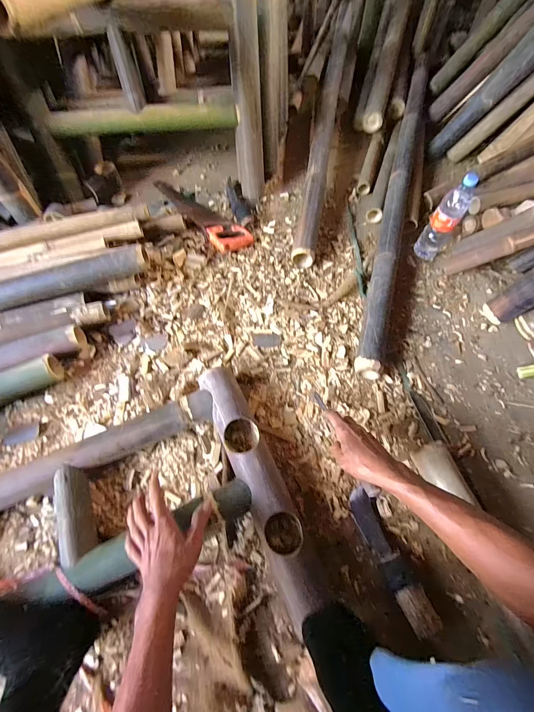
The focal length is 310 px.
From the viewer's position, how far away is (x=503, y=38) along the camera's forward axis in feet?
3.48

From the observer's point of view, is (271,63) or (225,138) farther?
(225,138)

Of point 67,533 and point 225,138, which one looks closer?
point 67,533

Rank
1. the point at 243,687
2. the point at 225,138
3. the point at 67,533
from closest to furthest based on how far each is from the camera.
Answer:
the point at 243,687
the point at 67,533
the point at 225,138

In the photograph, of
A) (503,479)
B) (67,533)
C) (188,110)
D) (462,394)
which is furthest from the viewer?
(188,110)

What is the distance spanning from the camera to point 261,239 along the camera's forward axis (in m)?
0.97

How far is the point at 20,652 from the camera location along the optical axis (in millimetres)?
428

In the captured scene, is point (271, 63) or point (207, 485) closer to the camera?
point (207, 485)

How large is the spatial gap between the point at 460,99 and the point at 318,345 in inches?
45.45

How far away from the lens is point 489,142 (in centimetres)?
110.9

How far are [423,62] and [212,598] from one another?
2.01m

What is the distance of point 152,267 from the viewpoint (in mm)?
885

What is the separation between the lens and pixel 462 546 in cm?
38.1

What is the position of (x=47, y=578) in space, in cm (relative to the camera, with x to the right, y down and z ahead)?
(-35.3, 35.9, 49.4)

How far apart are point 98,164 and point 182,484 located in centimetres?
109.2

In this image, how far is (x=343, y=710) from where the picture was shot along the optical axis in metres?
0.40

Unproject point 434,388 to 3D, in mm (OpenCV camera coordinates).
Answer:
(394, 76, 724)

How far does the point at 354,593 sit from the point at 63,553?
497mm

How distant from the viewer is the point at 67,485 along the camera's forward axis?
0.57 metres

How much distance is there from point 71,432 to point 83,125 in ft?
2.87

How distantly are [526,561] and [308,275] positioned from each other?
744 mm

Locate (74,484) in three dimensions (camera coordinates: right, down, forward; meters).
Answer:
(-0.352, 0.234, 0.563)

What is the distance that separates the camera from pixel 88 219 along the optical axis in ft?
2.69
